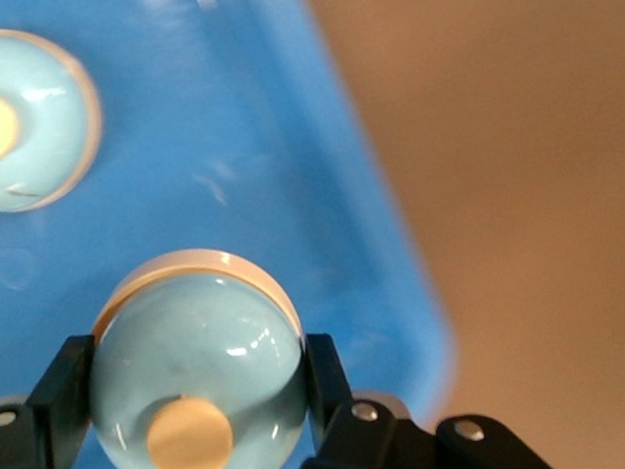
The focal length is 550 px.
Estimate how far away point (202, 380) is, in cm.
12.7
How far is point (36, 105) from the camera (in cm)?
17.5
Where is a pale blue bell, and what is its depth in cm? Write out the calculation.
Pixel: (202, 313)
Edges: (91, 373), (303, 373)
Apparent span = 303 − 91 = 212 px
Actual span ≈ 5.3 cm
Distance from the camera = focal length × actual span / apparent span = 550 × 5.3 / 212 = 13.8 cm
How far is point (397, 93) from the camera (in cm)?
23.5
